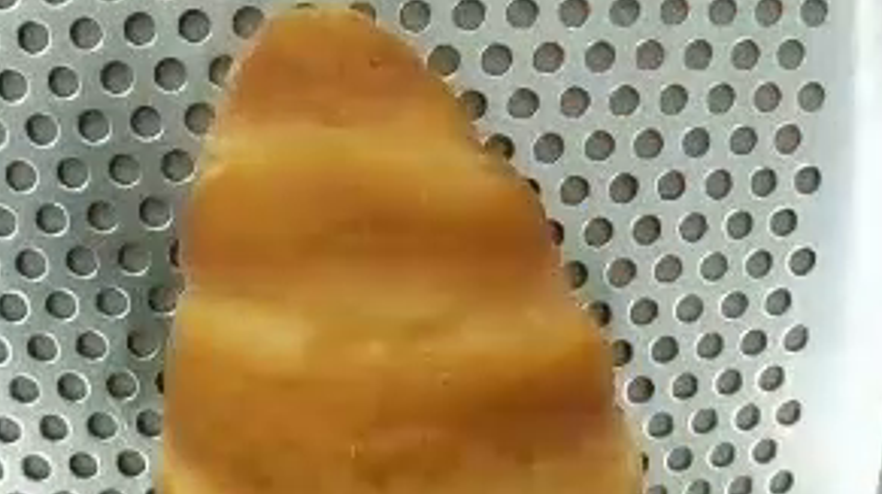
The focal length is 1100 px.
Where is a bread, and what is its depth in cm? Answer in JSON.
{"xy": [401, 462], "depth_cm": 12.8}
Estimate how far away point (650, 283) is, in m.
0.17
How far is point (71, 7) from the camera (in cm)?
15.6
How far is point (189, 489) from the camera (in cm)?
13.8
